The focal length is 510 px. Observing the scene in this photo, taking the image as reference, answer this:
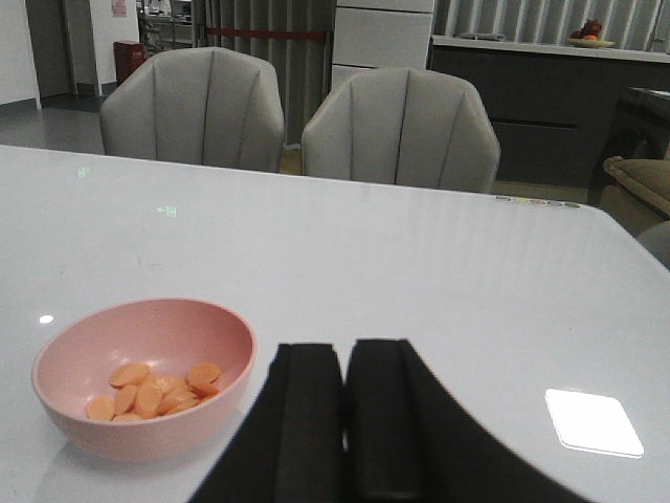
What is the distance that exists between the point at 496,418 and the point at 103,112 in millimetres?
1245

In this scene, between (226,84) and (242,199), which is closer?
(242,199)

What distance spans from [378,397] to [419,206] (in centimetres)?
72.2

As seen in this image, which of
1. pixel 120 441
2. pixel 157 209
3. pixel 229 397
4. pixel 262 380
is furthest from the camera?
pixel 157 209

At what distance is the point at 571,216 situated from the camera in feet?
2.647

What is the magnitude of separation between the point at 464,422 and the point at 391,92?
129.0cm

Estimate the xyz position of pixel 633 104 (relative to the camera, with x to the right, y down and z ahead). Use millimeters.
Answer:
(1096, -490, 1888)

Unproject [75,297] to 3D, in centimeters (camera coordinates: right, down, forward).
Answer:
(-24.4, 5.5, 49.5)

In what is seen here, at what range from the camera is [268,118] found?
50.42 inches

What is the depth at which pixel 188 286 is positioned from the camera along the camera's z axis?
52.8 cm

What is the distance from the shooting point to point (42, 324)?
17.67 inches

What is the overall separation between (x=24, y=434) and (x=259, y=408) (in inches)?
12.58

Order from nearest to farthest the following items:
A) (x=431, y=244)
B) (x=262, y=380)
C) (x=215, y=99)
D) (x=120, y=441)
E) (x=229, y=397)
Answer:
(x=120, y=441), (x=229, y=397), (x=262, y=380), (x=431, y=244), (x=215, y=99)

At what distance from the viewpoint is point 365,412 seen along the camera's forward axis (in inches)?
3.72

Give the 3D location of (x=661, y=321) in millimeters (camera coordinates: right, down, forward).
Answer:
(336, 83, 531)

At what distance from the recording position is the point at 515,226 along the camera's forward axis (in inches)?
29.48

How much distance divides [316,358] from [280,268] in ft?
1.545

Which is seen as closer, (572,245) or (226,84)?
(572,245)

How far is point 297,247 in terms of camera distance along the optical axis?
2.074ft

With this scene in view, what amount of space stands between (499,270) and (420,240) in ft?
0.373

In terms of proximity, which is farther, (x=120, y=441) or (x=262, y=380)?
(x=262, y=380)

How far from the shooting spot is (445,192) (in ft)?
2.910

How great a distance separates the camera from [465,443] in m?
0.077
